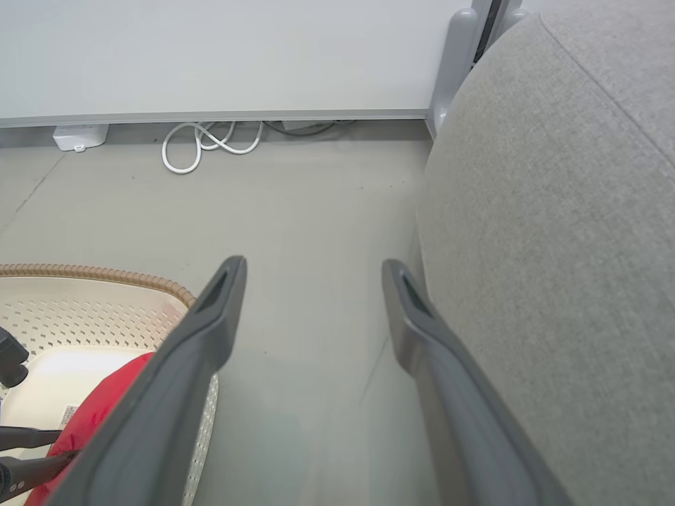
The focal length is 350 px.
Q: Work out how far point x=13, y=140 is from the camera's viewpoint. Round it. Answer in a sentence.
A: In this image, the depth of point x=13, y=140 is roughly 0.67 meters.
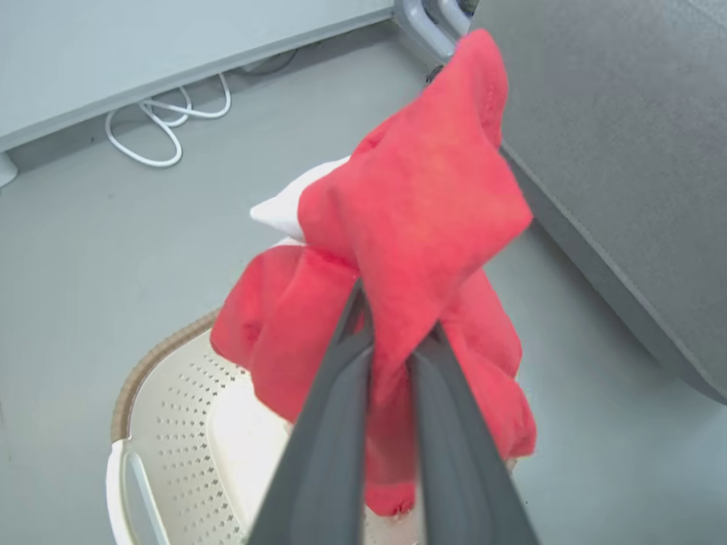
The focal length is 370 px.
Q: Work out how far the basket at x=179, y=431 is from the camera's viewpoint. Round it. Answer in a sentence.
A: In this image, the depth of the basket at x=179, y=431 is roughly 0.36 meters.
